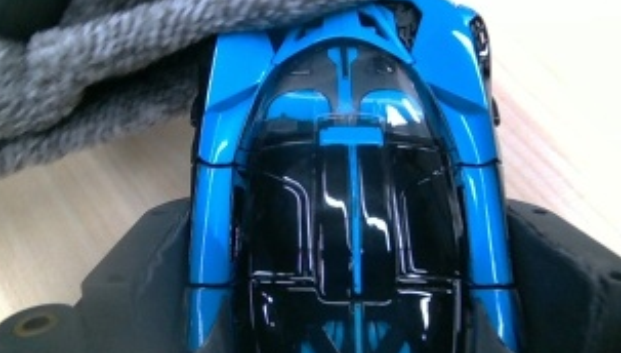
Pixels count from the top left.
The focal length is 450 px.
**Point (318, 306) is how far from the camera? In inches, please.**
The depth is 2.8 in.

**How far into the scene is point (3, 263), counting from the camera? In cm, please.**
I'd estimate 14.6 cm.

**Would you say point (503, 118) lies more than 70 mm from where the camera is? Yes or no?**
yes

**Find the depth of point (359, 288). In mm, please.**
Looks like 72 mm.

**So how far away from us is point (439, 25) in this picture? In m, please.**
That's 0.093 m.

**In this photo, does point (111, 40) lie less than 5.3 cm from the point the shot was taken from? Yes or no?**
no

